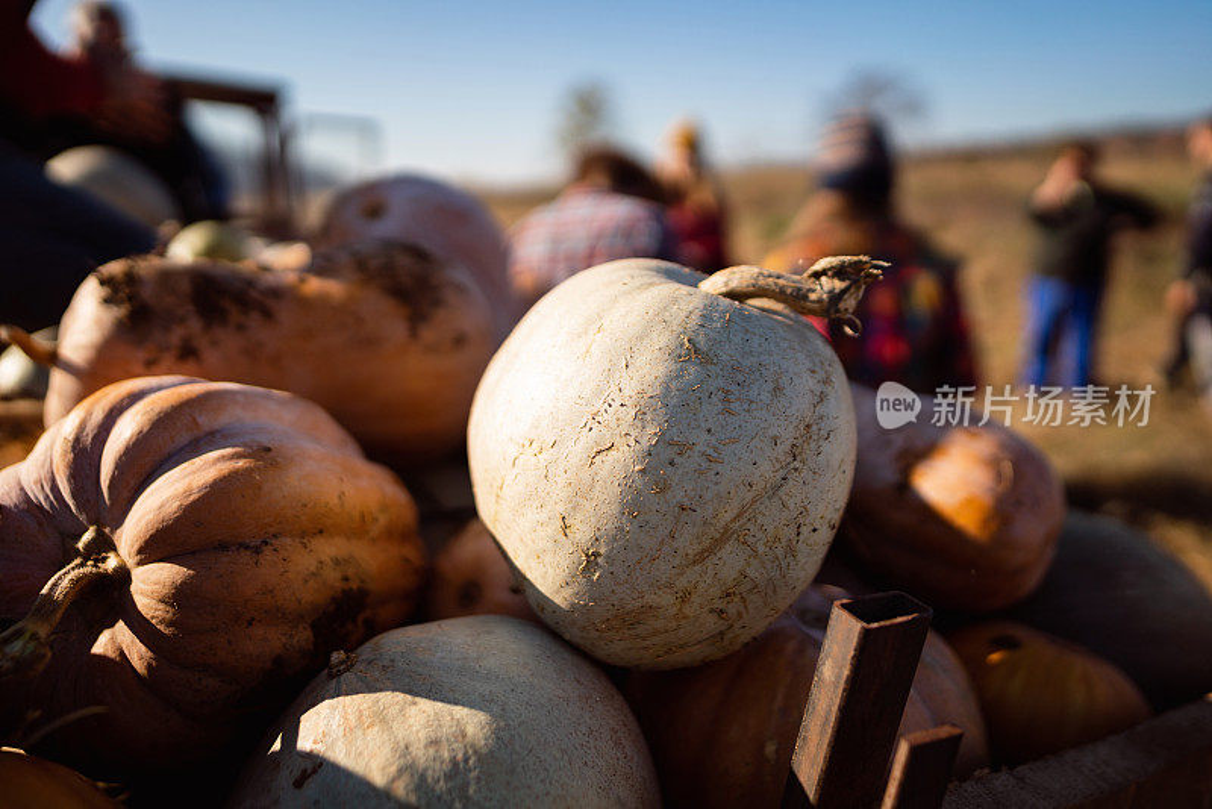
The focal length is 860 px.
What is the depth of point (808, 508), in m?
1.394
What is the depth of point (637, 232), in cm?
275.7
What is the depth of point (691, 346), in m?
1.373
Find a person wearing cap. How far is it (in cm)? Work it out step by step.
Location: (906, 287)
Edge pixels: (824, 135), (933, 390)
Apparent size = sqrt((933 - 824)^2 + (390 - 135)^2) = 277 px
Real size ≈ 81.7 cm
Distance from the camera = focal length * real size / apparent size = 860 * 81.7 / 277 = 253.7 cm
